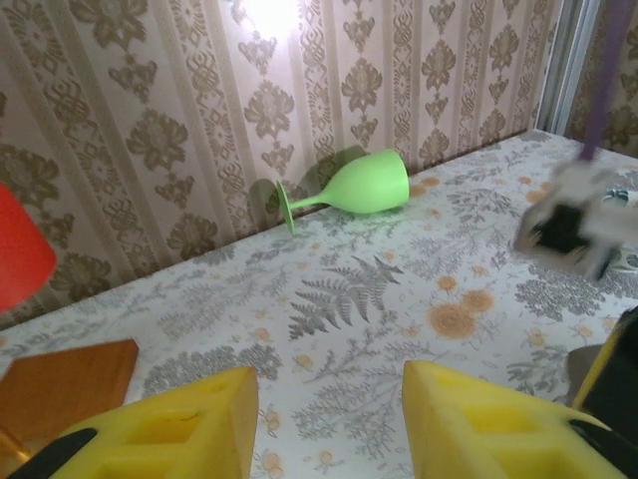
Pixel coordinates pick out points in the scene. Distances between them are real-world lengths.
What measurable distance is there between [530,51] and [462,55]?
0.17 m

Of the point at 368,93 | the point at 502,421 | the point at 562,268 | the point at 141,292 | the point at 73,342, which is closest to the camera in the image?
the point at 502,421

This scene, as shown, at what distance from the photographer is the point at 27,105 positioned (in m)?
0.38

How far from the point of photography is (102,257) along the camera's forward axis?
0.48m

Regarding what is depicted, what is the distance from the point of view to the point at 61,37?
1.203ft

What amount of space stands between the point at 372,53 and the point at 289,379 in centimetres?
43.4

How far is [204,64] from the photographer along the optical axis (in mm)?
438

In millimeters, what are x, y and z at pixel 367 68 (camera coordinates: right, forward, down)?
(62, 538, -238)

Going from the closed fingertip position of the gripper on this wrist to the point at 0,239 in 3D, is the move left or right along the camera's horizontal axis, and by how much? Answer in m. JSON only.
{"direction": "left", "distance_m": 0.198}

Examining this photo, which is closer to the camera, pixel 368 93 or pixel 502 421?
pixel 502 421

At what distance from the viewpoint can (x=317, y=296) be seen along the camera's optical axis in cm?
44.2

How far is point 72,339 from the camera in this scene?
0.43m

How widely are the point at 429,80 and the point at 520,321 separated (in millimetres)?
395

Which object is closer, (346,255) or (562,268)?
(562,268)

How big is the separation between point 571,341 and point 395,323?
6.40 inches

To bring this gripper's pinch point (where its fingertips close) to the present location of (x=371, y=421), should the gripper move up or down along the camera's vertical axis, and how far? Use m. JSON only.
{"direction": "down", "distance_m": 0.114}

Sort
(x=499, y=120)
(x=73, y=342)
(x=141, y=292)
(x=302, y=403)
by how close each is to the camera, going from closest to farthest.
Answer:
(x=302, y=403)
(x=73, y=342)
(x=141, y=292)
(x=499, y=120)

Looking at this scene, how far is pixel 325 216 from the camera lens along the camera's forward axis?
577mm

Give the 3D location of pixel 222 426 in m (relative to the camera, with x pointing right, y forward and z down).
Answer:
(-0.017, 0.067, 0.032)

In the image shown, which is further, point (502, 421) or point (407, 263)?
point (407, 263)

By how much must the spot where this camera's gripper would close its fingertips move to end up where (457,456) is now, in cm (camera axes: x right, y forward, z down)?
(1.8, -3.6, -0.2)

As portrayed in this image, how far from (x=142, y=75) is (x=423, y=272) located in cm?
38.1

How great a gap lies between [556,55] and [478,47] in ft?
0.65

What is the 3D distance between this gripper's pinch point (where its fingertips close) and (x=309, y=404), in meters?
0.27

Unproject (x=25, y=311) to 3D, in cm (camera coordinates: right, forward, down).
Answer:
(-36.2, 46.8, 8.7)

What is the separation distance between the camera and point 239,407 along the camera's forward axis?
78 mm

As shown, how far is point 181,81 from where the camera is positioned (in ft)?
1.42
